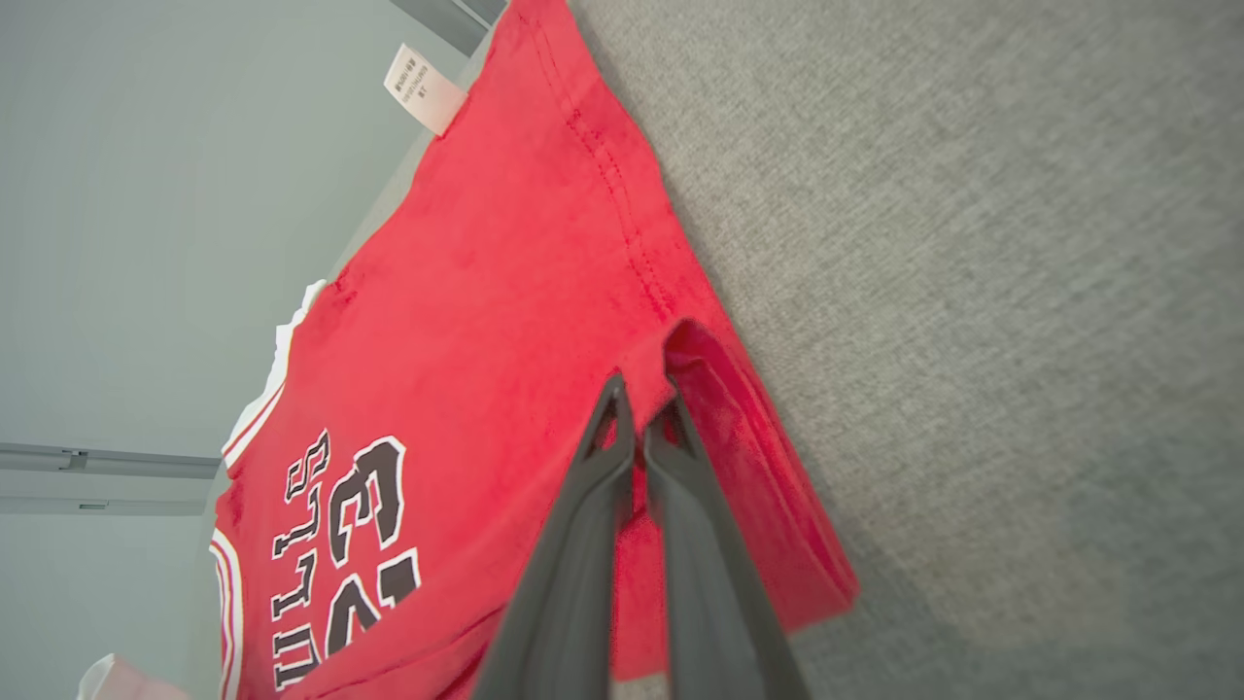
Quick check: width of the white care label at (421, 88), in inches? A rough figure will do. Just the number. 1
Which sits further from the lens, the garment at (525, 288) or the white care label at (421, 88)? white care label
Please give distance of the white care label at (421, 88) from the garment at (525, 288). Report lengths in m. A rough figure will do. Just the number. 0.12
